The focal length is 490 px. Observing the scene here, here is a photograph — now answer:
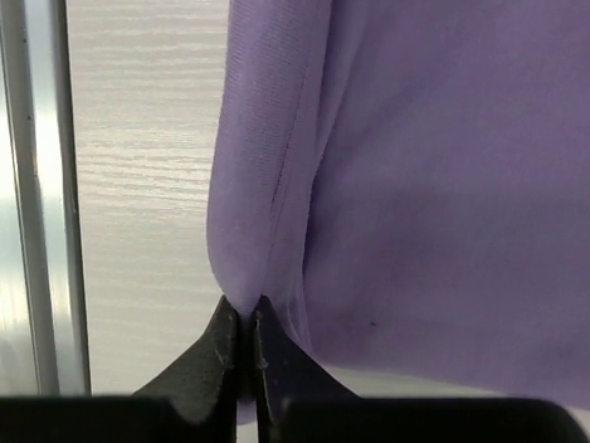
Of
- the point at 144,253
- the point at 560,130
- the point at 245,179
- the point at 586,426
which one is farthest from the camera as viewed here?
the point at 144,253

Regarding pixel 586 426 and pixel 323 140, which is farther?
pixel 323 140

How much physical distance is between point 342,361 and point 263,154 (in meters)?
0.086

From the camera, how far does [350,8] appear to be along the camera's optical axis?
0.472 feet

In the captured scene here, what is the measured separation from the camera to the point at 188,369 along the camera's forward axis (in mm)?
92

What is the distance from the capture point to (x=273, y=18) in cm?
12.3

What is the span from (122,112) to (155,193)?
0.029m

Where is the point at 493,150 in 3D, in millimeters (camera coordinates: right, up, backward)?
(59, 21, -153)

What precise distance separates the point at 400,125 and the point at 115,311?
12.1 centimetres

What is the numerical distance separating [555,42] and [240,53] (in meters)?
0.088

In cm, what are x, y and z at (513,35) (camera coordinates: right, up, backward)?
(6.1, 5.2, -14.4)

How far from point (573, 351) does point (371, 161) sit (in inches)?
3.63

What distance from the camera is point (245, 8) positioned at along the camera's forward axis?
0.410 feet

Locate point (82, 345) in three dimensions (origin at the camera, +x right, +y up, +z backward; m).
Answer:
(-0.084, -0.049, -0.185)

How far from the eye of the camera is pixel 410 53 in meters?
0.148

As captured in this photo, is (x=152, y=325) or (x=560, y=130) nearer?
(x=560, y=130)

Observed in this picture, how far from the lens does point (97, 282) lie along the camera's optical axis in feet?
0.583

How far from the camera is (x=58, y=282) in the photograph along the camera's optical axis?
0.179 meters

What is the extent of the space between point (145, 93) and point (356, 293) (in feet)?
0.317

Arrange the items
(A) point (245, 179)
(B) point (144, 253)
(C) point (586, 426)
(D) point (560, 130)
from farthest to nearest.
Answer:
(B) point (144, 253) → (D) point (560, 130) → (A) point (245, 179) → (C) point (586, 426)

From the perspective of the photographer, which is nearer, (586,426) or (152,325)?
(586,426)

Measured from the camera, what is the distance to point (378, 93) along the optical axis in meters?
0.152

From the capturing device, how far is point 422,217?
161mm
